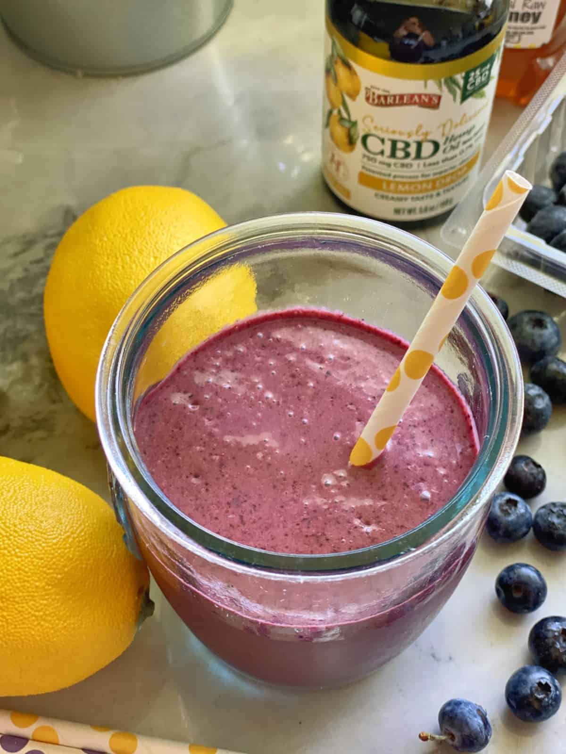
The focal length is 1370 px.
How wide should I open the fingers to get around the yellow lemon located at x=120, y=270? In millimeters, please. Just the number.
62
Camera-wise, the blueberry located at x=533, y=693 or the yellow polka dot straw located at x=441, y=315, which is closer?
yellow polka dot straw
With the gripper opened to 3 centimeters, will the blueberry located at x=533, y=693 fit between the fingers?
Yes
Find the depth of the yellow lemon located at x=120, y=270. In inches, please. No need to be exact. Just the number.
15
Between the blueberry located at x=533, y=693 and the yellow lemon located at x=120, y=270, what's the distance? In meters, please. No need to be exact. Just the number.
0.16
